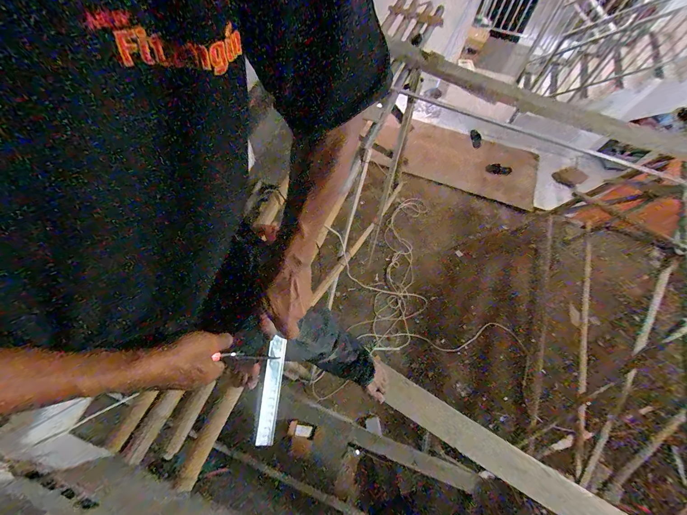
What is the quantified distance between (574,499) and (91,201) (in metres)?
1.456

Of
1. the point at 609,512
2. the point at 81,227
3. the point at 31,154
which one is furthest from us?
the point at 609,512

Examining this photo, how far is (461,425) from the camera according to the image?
3.329ft

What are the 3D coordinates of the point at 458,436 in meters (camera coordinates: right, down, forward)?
(0.389, 0.606, 0.982)

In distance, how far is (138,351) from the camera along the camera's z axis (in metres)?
0.313

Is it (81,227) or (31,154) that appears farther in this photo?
(81,227)

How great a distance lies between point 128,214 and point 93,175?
0.045m

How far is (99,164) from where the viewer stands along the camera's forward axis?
28.2cm

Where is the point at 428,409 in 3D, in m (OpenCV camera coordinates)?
(0.293, 0.528, 1.007)

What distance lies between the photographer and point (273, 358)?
1.354 ft

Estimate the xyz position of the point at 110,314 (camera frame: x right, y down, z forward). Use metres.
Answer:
(-0.239, 0.059, 0.298)

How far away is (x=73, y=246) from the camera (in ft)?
0.917

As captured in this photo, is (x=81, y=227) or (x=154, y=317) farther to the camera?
(x=154, y=317)

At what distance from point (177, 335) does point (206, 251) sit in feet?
0.338

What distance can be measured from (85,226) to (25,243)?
0.144 feet

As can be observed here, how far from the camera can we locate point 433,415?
996 millimetres

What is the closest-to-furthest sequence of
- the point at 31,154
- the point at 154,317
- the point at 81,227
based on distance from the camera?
the point at 31,154
the point at 81,227
the point at 154,317

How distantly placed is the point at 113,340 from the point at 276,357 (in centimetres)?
19.1

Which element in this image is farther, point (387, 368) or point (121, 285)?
point (387, 368)

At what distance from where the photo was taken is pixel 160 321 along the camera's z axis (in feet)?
1.077

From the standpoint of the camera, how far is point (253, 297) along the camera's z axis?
38.3 centimetres

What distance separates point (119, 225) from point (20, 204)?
2.75 inches

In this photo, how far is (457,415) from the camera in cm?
102.6
